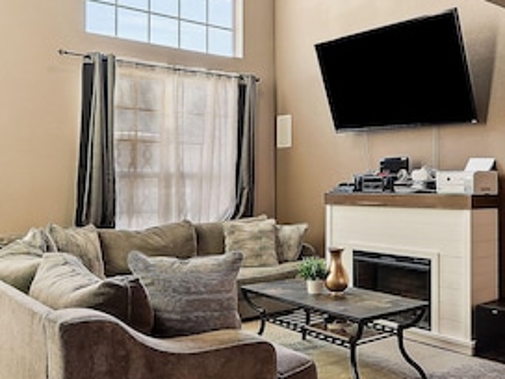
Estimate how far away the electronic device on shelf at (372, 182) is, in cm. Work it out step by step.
Opposite edges: (354, 182), (395, 182)
True size ≈ 33.9 cm
Size in the image = 395 − 354 = 41 px
Focal length ≈ 600 px
Distance = focal length × true size ÷ size in the image = 600 × 33.9 ÷ 41 = 496.1 cm
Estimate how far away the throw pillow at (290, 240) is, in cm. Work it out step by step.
Opposite edges: (292, 223), (292, 261)
True size ≈ 35.7 cm
Size in the image = 261 − 223 = 38 px
Distance = focal length × true size ÷ size in the image = 600 × 35.7 ÷ 38 = 563.7 cm
